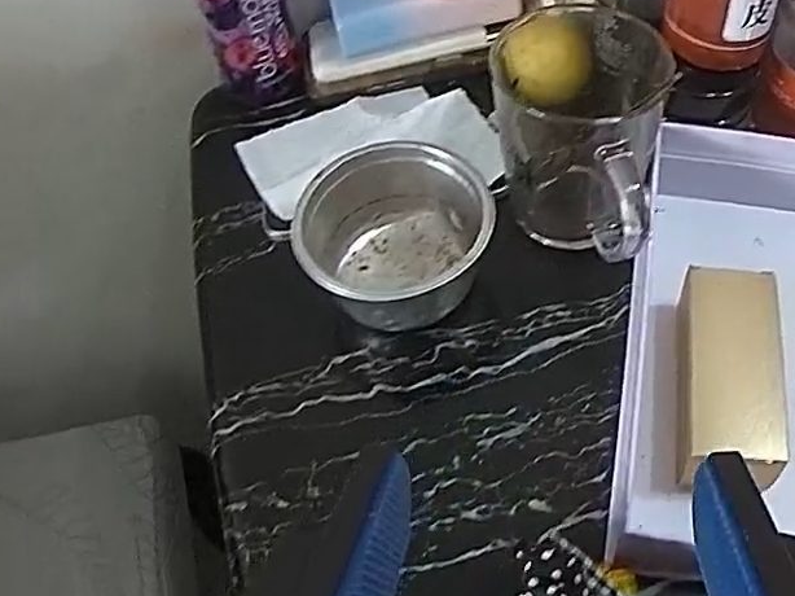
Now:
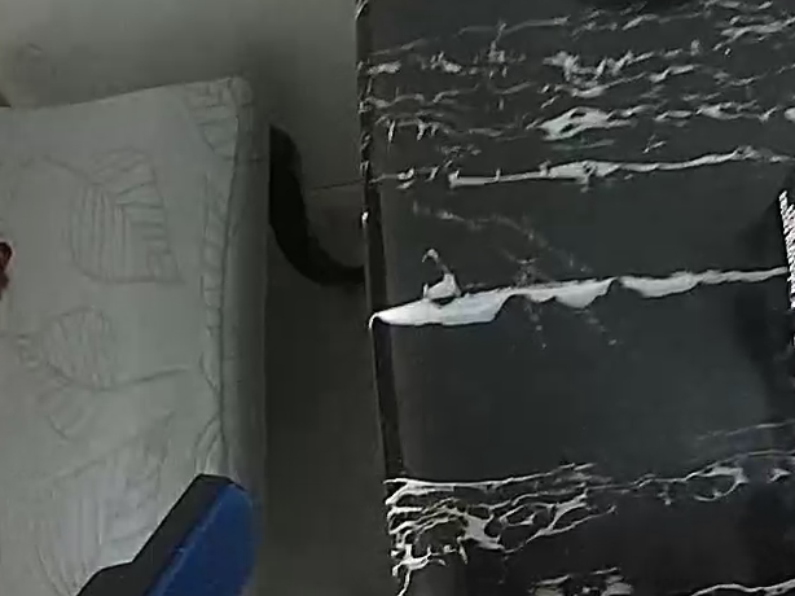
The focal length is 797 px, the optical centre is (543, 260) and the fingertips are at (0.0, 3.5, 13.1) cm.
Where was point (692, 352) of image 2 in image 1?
out of view
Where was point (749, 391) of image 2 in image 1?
out of view
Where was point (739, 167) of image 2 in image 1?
[494, 556]
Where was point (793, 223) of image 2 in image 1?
out of view
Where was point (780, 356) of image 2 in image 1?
out of view
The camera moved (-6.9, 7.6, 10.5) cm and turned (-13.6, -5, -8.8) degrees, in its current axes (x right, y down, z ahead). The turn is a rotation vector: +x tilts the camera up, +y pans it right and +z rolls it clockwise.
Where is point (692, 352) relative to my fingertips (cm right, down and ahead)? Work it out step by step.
Match in image 1: out of view, so can't triangulate
Estimated depth: about 22.9 cm
Right of the camera = (x - centre x) * depth / focal length = (692 - 543) * 22.9 / 797 = 4.3 cm
Down from the camera = (y - centre y) * depth / focal length = (352 - 260) * 22.9 / 797 = 2.6 cm
Offset = (right, down, depth) - fingertips = (4.3, 2.6, 22.9) - (0.0, 3.5, 13.1) = (4.3, -0.9, 9.8) cm
Between the fingers? no
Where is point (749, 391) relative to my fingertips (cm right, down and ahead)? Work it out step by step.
Match in image 1: out of view, so can't triangulate
Estimated depth: about 22.5 cm
Right of the camera: about 6.0 cm
Down from the camera: about 3.8 cm
Offset = (right, down, depth) - fingertips = (6.0, 3.8, 22.5) - (0.0, 3.5, 13.1) = (6.0, 0.3, 9.4) cm
Between the fingers? no
